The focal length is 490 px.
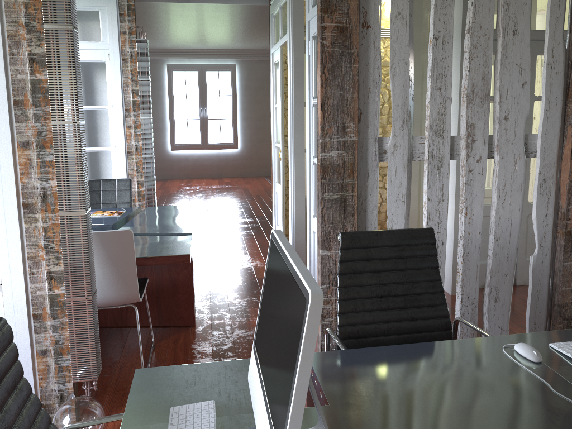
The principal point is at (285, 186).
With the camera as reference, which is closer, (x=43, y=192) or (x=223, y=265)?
(x=43, y=192)

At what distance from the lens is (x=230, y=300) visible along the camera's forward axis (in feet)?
13.3

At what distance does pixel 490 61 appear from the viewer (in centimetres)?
238

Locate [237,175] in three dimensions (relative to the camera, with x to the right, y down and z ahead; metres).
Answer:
(-1.18, -0.29, 12.04)

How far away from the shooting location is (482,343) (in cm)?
168

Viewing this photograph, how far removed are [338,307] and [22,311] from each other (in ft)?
4.70

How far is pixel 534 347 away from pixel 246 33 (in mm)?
8417

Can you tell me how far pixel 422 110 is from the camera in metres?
4.85

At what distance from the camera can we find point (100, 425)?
2.13 m

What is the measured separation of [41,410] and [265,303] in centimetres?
66

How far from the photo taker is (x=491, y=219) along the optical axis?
2.51 metres

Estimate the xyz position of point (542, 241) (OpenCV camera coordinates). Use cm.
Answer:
(133, 28, 257)

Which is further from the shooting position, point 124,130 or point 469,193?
point 124,130

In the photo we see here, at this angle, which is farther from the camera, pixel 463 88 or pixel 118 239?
pixel 118 239

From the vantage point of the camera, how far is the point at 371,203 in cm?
238

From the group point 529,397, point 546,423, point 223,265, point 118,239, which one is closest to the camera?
point 546,423

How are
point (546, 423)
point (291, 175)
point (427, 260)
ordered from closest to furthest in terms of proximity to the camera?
point (546, 423)
point (427, 260)
point (291, 175)

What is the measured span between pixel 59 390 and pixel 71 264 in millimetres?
618

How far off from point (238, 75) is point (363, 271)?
10.2m

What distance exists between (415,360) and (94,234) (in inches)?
69.1

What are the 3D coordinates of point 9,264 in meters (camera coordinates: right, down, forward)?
(-1.23, 0.35, 2.21)

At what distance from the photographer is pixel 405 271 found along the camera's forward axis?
2079mm

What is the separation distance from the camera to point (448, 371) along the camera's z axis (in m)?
1.50
